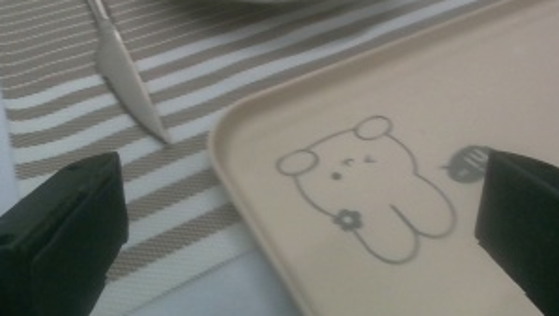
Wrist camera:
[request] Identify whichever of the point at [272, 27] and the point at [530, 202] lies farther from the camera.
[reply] The point at [272, 27] is further.
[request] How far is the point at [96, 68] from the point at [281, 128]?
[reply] They're about 12.5 cm apart.
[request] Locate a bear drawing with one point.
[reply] [367, 191]
